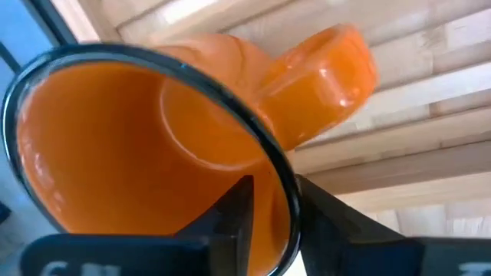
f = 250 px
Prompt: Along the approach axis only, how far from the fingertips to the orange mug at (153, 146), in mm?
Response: Roughly 21 mm.

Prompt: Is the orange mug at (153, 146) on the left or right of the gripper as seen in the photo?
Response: Going by the photo, left.

